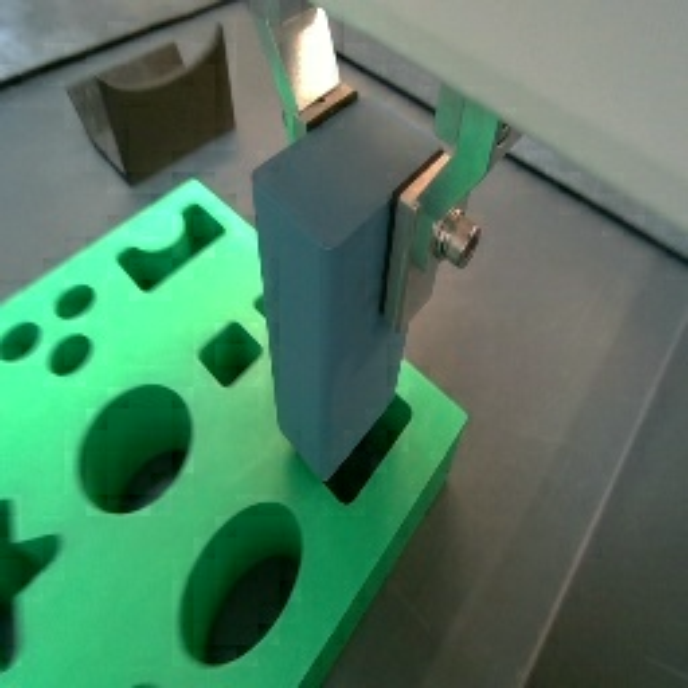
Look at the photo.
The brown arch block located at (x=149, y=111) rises 6.5 cm from the tabletop.
